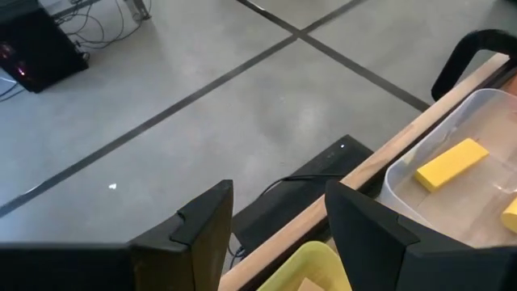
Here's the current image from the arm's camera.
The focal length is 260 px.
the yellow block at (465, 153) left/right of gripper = right
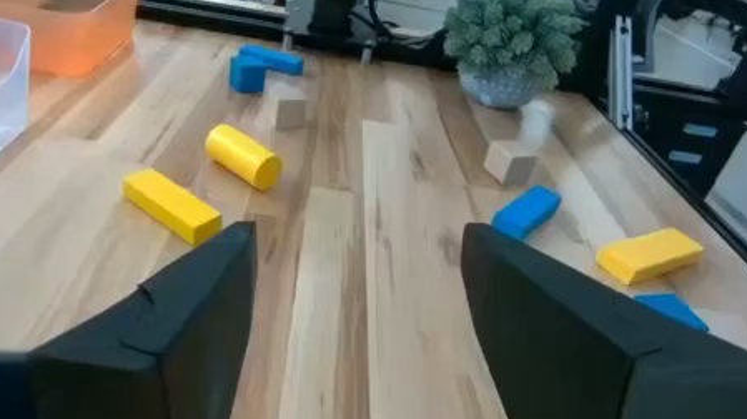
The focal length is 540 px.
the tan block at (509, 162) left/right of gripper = right
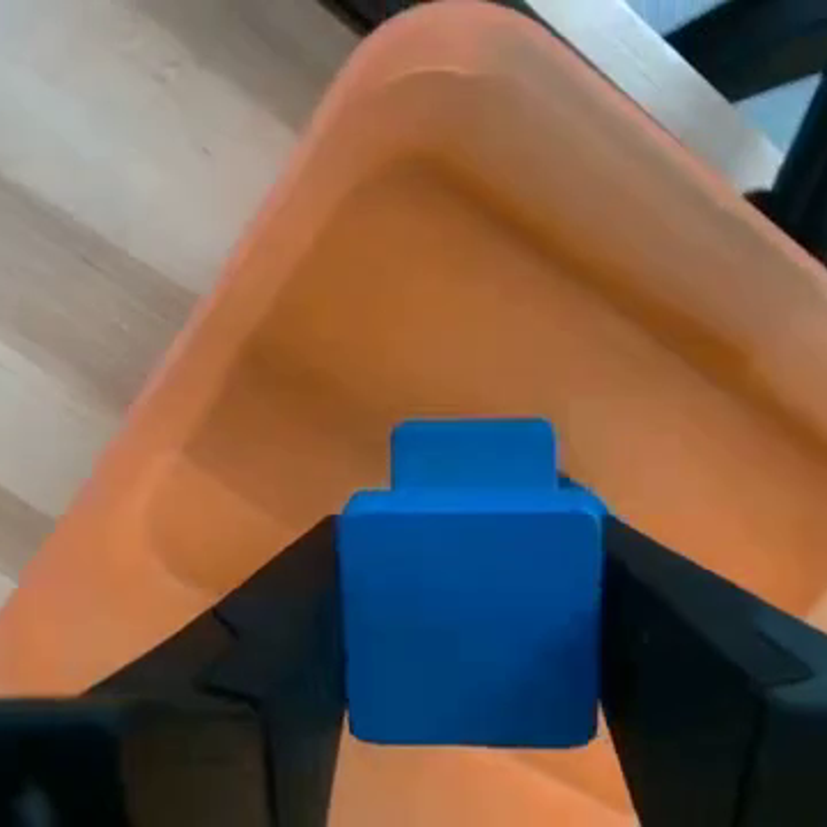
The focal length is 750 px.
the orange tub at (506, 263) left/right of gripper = right
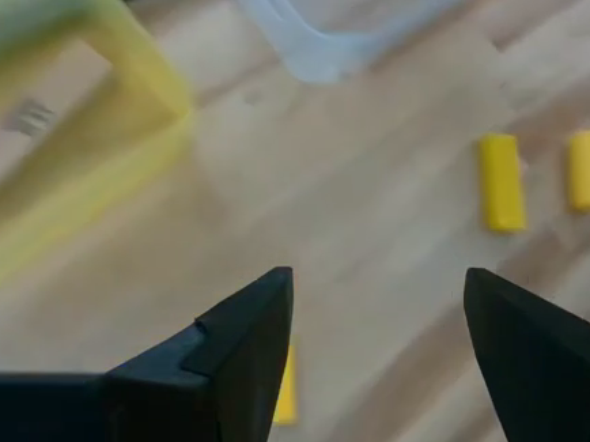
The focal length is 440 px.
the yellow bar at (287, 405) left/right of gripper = left
